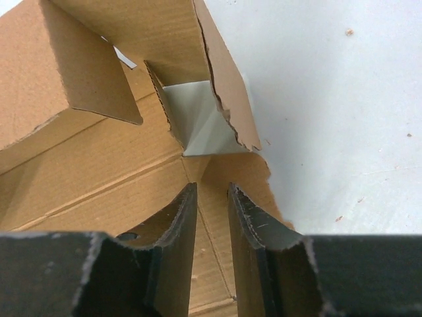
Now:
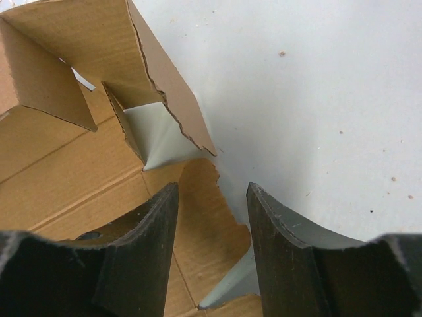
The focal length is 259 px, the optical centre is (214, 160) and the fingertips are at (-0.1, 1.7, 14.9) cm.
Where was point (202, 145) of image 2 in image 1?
[251, 145]
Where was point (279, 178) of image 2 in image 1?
[330, 180]
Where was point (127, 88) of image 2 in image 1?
[170, 67]
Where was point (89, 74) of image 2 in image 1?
[132, 53]
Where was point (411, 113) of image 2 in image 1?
out of view
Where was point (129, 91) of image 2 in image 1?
[171, 70]
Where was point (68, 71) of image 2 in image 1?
[111, 51]
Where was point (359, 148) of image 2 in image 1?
out of view
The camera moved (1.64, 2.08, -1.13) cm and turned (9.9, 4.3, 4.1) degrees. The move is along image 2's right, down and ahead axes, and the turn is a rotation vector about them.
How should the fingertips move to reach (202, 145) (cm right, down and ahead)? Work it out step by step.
Match in image 1: (251, 145)
Lens distortion: small
Corrected for the turn = (251, 145) rotated by (-9.9, -4.3, -4.1) degrees = (232, 188)
Shift in y = 188 - 145 = 43 px
Pixels from centre = 188 - 160 = 28 px
Depth = (focal length · move down - pixels from centre · move ahead) / shift = (259 · 2.08 - 28 · (-1.13)) / 43 = (538.72 - (-31.64)) / 43 = 570.36 / 43 = 13.3 cm
Right of the camera = (x - centre x) · depth / focal length = (202 - 214) · 13.3 / 259 = -0.6 cm
Down from the camera = (y - centre y) · depth / focal length = (145 - 160) · 13.3 / 259 = -0.8 cm
From the fingertips = (right, down, depth) - fingertips = (-0.6, -0.8, 13.3) - (-0.1, 1.7, 14.9) = (-0.5, -2.5, -1.6) cm
Between the fingers? no
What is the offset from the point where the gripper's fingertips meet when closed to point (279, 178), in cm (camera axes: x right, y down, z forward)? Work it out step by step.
Match in image 1: (330, 180)
Lens distortion: small
Corrected for the turn = (330, 180) rotated by (-9.9, -4.3, -4.1) degrees = (313, 217)
Shift in y = 217 - 178 = 39 px
Pixels from centre = 217 - 160 = 57 px
Depth = (focal length · move down - pixels from centre · move ahead) / shift = (259 · 2.08 - 57 · (-1.13)) / 39 = (538.72 - (-64.41)) / 39 = 603.13 / 39 = 15.5 cm
Right of the camera = (x - centre x) · depth / focal length = (279 - 214) · 15.5 / 259 = 3.9 cm
Down from the camera = (y - centre y) · depth / focal length = (178 - 160) · 15.5 / 259 = 1.1 cm
From the fingertips = (right, down, depth) - fingertips = (3.9, 1.1, 15.5) - (-0.1, 1.7, 14.9) = (4.0, -0.6, 0.6) cm
Between the fingers? maybe
